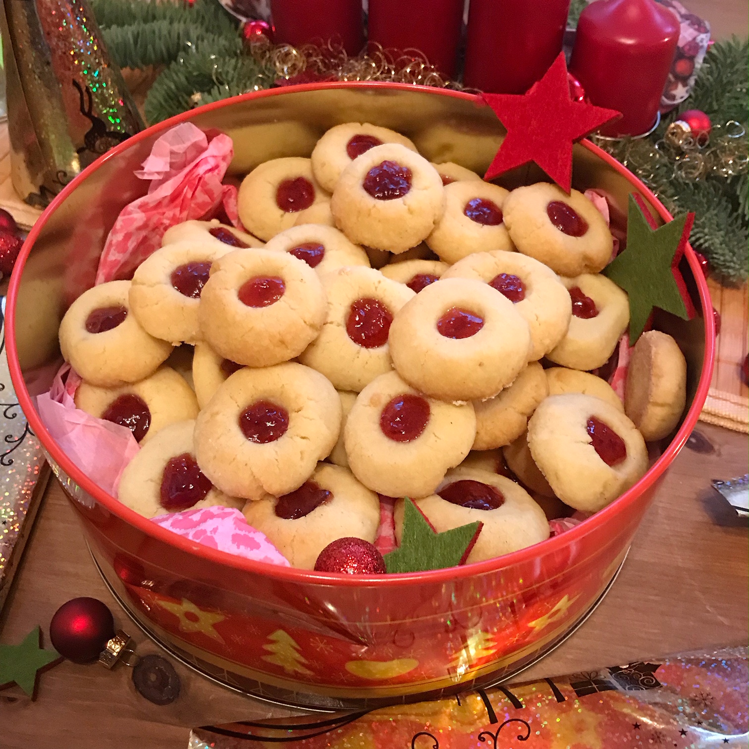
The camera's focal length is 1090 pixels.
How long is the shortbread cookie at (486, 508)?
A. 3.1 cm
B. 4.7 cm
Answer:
B
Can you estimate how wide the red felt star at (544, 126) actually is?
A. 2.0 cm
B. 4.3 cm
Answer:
B
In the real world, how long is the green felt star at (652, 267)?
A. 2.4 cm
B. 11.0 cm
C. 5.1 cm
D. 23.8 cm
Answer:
C
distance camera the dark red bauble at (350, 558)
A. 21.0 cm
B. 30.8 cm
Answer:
B
